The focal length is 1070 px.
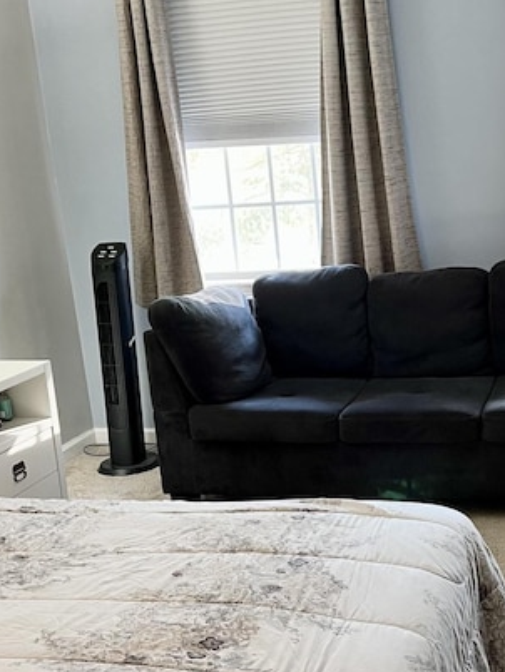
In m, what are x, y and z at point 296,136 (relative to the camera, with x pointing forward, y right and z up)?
(5.04, 0.21, 0.93)

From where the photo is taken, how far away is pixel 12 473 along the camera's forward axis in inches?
158

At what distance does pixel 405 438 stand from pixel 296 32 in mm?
2005

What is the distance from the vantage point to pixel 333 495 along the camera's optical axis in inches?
166

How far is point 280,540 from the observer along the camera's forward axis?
2433mm

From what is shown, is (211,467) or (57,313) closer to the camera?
(211,467)

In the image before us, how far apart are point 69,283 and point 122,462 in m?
1.01

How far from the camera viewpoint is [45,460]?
167 inches

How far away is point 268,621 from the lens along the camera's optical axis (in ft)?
6.70

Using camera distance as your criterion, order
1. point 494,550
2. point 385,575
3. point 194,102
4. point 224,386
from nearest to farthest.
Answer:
point 385,575 < point 494,550 < point 224,386 < point 194,102

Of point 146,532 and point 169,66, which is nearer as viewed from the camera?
point 146,532

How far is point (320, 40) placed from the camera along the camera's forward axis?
4.81 meters

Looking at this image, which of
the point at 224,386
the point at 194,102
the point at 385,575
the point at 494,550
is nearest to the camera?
the point at 385,575

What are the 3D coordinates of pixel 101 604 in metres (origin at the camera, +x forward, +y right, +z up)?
(2.19, -0.31, -0.55)

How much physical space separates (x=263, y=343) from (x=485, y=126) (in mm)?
1381

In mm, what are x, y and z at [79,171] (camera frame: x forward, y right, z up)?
(5393, -844, 806)

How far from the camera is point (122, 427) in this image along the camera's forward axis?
4.99 m

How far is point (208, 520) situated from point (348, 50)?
9.01ft

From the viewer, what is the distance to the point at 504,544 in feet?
12.3

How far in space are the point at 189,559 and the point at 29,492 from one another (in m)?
1.89

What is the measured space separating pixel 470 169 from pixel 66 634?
330cm

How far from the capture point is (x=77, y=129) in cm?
535

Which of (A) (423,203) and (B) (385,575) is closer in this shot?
(B) (385,575)
